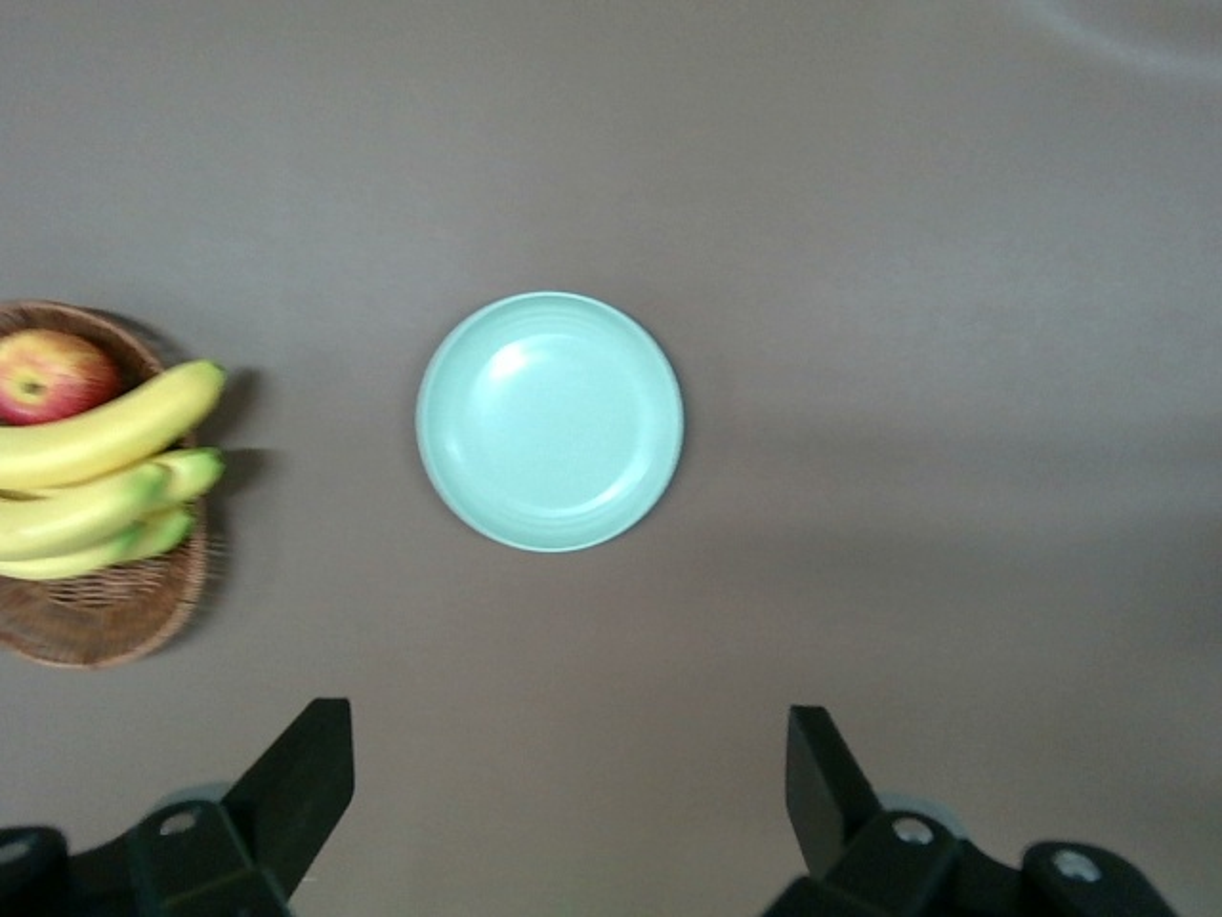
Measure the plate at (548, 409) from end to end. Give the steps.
Actual size ≈ 20.2 cm
Edges: (417, 422), (682, 422)
Size in the image = 682 - 417 = 265 px
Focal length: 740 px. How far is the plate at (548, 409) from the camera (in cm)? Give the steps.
Depth = focal length · actual size / size in the image = 740 · 20.2 / 265 = 56.4 cm
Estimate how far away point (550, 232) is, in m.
0.568
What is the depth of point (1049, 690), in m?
0.645
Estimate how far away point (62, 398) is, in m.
0.502
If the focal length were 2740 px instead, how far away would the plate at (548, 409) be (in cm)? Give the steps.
Depth = focal length · actual size / size in the image = 2740 · 20.2 / 265 = 208.9 cm
